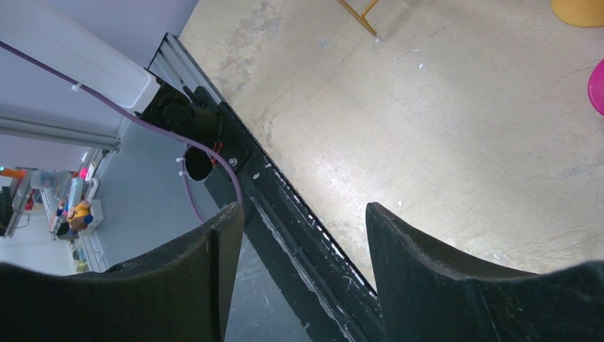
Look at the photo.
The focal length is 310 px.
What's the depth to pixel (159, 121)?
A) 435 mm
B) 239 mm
A
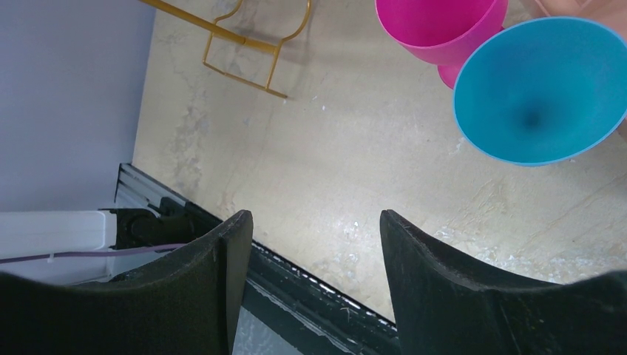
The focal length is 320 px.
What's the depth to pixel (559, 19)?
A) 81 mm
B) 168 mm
B
